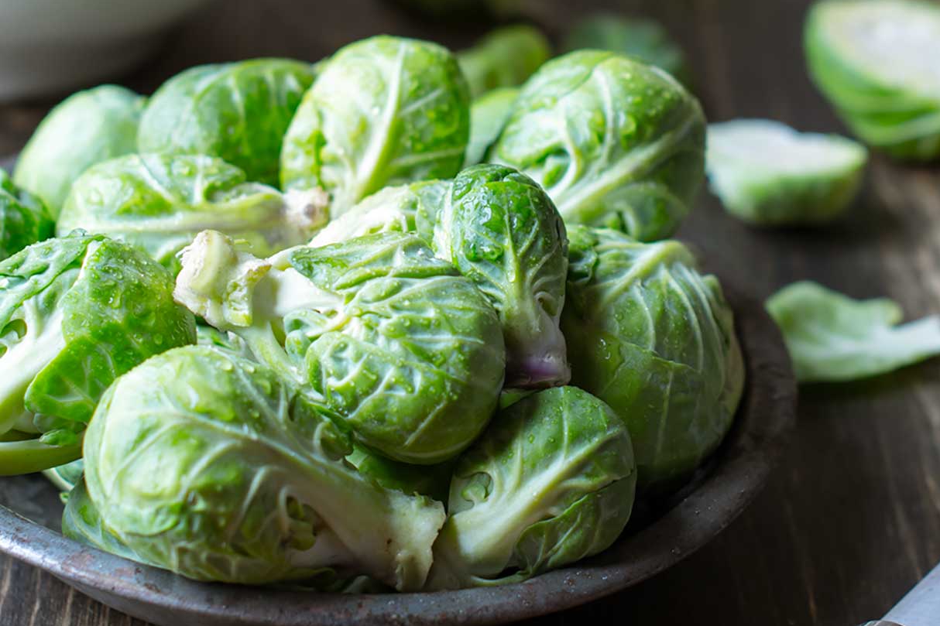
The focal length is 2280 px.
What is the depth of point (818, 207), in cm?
41.1
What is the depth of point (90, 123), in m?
0.344
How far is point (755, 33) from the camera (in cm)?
48.5
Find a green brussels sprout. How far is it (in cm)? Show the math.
Position in the image: (240, 479)
Opposite edges: (90, 426), (429, 549)
Size in pixels = √((429 - 90)² + (549 - 426)²) = 361 px
Physical size ≈ 4.4 cm
Distance = focal length · physical size / size in pixels = 2280 · 4.4 / 361 = 27.8 cm
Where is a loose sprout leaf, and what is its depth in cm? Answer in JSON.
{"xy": [852, 334], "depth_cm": 38.1}
